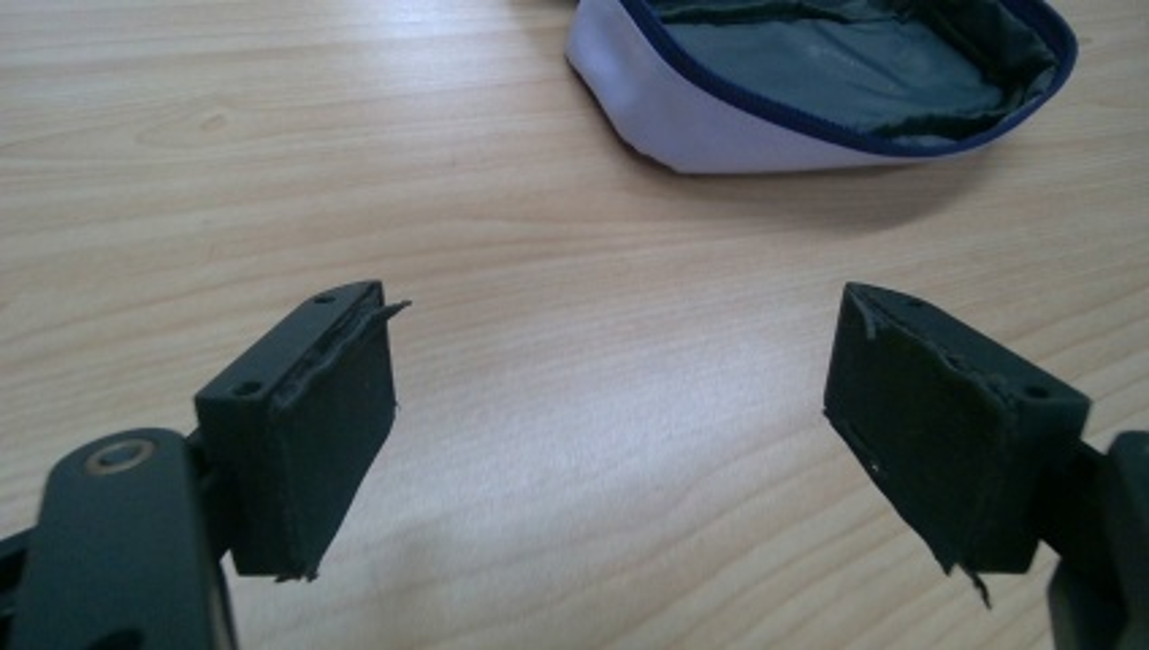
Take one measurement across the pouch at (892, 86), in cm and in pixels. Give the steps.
Actual size ≈ 19.9 cm
Opposite edges: (592, 86), (1058, 86)
Size in the image = 1058 − 592 = 466 px
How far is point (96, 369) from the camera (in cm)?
15.2
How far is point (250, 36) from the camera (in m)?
0.228
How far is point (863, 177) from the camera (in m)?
0.250
